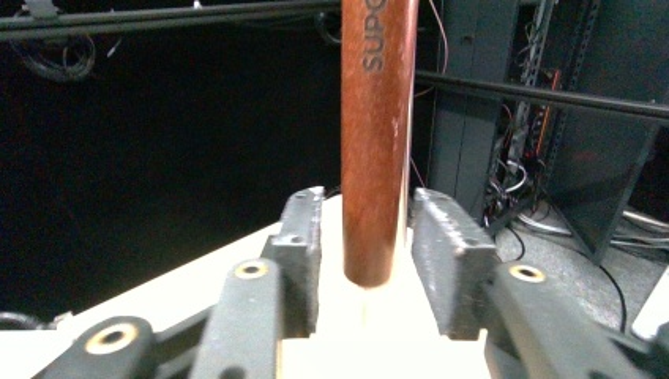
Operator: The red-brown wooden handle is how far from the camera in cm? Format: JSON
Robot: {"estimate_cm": 9}
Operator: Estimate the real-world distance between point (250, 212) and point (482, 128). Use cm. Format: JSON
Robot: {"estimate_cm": 96}
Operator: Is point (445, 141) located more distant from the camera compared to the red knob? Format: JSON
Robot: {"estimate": null}
